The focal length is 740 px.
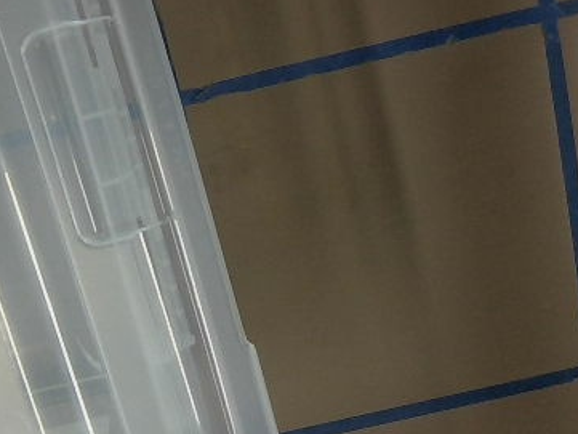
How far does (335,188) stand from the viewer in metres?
0.484

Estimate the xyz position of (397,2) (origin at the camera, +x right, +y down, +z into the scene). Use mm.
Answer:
(66, -132, 467)

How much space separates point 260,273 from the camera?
0.488m

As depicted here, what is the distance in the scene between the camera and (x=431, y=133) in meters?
0.485

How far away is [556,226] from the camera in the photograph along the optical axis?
0.506 m

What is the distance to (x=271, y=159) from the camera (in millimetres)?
475

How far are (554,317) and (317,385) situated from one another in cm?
16.3

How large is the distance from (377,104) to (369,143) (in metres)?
0.024

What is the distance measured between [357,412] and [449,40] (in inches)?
9.86

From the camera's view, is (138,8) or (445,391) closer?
(138,8)

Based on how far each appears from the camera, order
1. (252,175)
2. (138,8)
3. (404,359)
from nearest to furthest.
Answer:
(138,8) → (252,175) → (404,359)

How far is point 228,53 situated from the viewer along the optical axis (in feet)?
1.507

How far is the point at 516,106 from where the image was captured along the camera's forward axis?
48.8 cm

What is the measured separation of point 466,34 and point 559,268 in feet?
0.542

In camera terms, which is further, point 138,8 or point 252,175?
point 252,175

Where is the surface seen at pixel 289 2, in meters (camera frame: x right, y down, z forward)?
(0.000, -0.131, 0.459)

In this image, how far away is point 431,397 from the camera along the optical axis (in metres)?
0.519

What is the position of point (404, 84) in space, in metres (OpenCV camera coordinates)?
(0.071, -0.083, 0.477)

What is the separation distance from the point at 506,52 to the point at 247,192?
18.3 centimetres

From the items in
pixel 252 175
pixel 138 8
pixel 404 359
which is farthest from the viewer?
pixel 404 359

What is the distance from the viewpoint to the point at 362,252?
0.494m

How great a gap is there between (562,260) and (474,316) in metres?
0.067
